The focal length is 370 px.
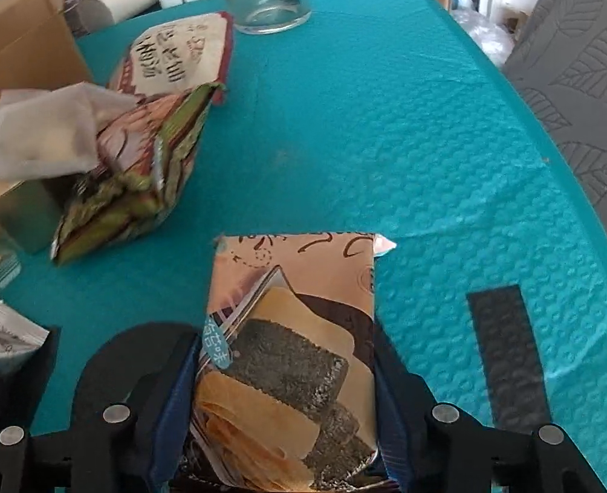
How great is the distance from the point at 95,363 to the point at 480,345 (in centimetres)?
15.3

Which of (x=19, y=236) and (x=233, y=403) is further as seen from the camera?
(x=19, y=236)

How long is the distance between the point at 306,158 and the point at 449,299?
0.097 m

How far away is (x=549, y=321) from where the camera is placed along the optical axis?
12.2 cm

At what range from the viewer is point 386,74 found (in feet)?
0.715

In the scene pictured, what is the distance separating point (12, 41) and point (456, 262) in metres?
0.511

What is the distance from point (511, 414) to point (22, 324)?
7.97 inches

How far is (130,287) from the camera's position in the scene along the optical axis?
151mm

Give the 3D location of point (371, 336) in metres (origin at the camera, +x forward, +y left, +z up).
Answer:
(0.101, -0.019, -0.025)

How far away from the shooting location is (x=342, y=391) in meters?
0.093

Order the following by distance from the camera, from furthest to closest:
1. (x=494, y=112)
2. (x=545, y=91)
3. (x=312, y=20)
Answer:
(x=545, y=91)
(x=312, y=20)
(x=494, y=112)

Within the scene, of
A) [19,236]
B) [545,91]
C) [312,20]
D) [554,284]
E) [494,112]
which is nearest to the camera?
[554,284]

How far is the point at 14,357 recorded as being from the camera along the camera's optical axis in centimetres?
12.0

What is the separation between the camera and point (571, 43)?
0.292 metres

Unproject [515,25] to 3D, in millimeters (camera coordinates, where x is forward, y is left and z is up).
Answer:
(1423, -1099, 1116)

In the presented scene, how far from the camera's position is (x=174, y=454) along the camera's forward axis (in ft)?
0.245

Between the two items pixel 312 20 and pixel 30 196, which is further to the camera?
pixel 312 20

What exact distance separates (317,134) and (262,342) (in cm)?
12.6

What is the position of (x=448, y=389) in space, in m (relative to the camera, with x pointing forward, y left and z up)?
(0.116, -0.051, -0.050)

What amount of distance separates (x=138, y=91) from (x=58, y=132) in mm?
99

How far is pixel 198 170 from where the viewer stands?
0.186 meters

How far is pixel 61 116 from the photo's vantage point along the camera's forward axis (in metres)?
0.116

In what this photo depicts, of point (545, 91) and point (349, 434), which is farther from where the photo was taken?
point (545, 91)
